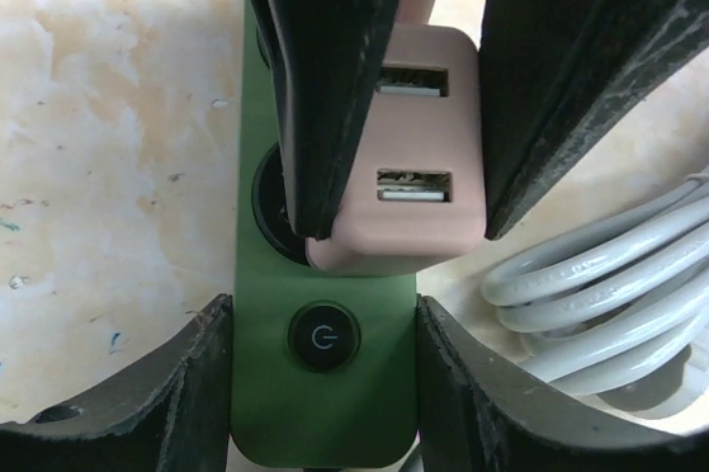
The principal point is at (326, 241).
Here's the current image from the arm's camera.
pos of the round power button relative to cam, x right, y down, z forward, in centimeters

(-0.1, 1.9, 13.0)

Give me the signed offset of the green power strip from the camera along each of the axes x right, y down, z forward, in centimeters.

(-0.1, 4.0, 12.7)

